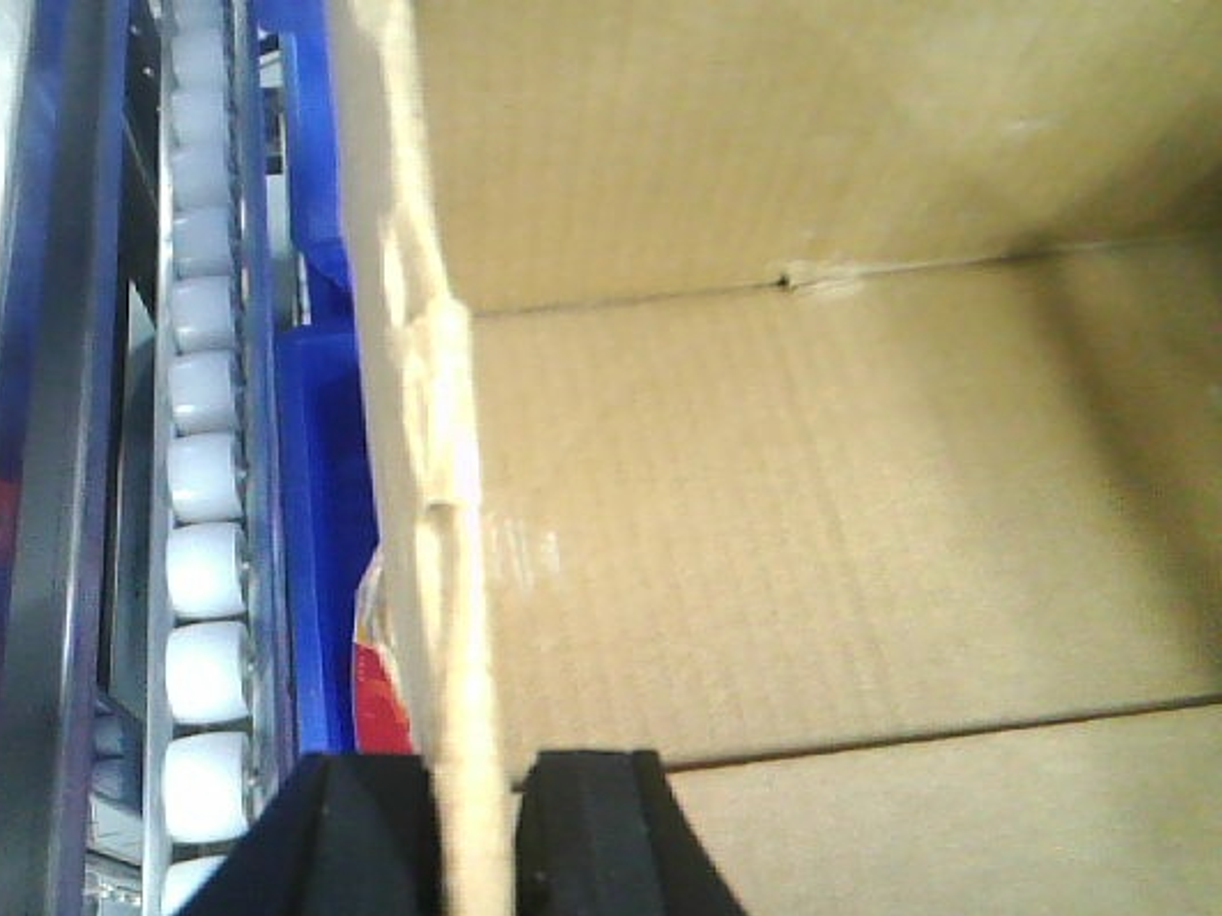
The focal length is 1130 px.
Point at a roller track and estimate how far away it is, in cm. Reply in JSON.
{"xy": [203, 509], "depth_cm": 38.2}
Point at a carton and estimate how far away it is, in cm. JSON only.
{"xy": [831, 530], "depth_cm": 32.6}
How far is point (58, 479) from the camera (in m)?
0.390
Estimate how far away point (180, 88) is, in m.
0.471
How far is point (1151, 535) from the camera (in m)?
0.332
